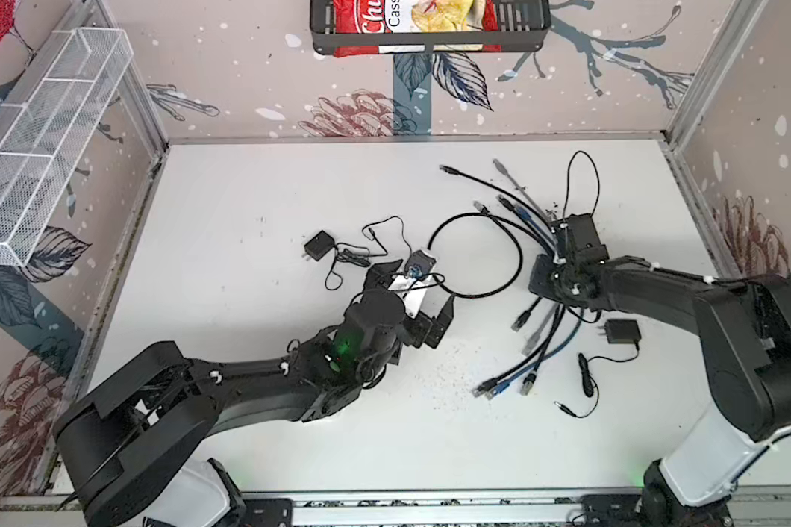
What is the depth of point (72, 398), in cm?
91.4
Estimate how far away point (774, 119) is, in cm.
95.8
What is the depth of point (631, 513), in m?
0.748
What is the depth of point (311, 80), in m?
1.186
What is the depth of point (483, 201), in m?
1.131
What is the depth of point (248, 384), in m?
0.522
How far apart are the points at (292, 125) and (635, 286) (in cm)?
85.5
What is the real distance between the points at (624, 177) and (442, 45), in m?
0.546
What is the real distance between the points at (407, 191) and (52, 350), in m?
0.700
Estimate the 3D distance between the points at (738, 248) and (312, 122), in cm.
93.0
